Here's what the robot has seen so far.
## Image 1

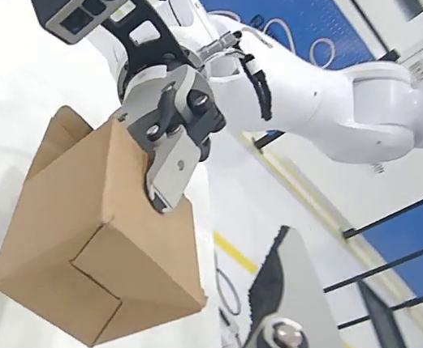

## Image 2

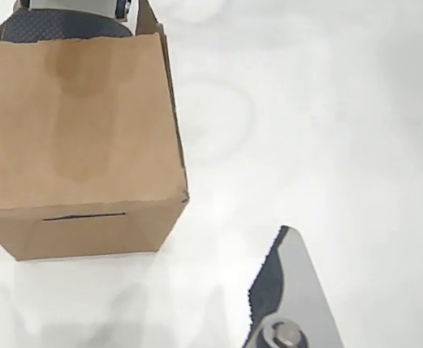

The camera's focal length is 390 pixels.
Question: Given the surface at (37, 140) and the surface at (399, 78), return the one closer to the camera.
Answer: Should be the surface at (37, 140).

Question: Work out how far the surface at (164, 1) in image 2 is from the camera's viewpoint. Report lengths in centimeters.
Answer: It's roughly 32.5 centimetres from the lens.

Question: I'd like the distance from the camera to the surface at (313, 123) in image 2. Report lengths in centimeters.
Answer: Maybe 29.0 centimetres.

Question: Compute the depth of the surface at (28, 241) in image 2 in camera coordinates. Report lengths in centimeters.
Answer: The depth is 16.3 centimetres.

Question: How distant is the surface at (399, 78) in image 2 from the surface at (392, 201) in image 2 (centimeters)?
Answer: approx 10.7 centimetres

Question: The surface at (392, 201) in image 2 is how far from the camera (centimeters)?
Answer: It's about 27.0 centimetres away.

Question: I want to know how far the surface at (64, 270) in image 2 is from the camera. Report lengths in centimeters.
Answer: About 19.4 centimetres from the camera.

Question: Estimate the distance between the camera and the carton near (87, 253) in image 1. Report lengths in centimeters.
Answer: I'd estimate 16.1 centimetres.

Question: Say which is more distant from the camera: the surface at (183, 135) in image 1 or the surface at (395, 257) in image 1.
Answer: The surface at (395, 257) in image 1 lies farther out.

